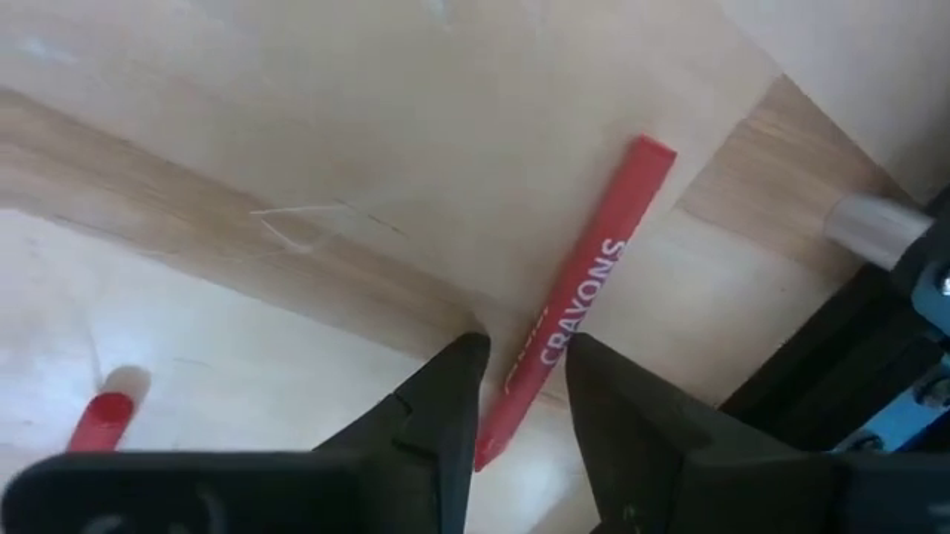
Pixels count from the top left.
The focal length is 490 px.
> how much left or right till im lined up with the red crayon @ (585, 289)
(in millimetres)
right: 12 mm
